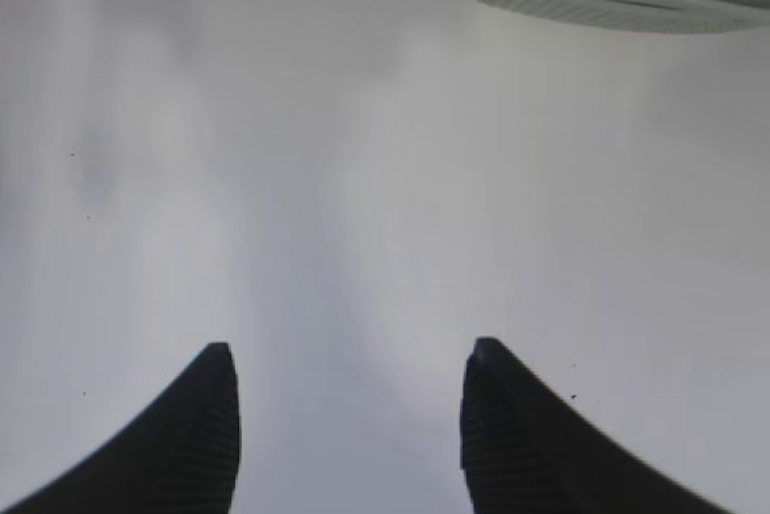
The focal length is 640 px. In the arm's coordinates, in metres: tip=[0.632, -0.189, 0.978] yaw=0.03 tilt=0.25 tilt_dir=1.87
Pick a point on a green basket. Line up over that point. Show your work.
Green basket: pixel (631, 8)
Spot straight below the gripper: (364, 203)
Gap right in the image ≈ 0.088 m
Gap up in the image ≈ 0.077 m
Image right, in the arm's axes = (cos(yaw), sin(yaw)) = (cos(0.03), sin(0.03)) = (1.000, 0.030)
Image up, in the arm's axes = (-sin(yaw), cos(yaw)) = (-0.030, 1.000)
Move = gap right · image right + gap up · image up = 0.088 · (1.000, 0.030) + 0.077 · (-0.030, 1.000) = (0.086, 0.080) m
Goal = tip + move = (0.632, -0.189) + (0.086, 0.080) = (0.718, -0.109) m
Length of the move = √(0.086² + 0.080²) = 0.117 m
Lined up already (within 0.02 m)? 0.117 ≥ 0.02, so no
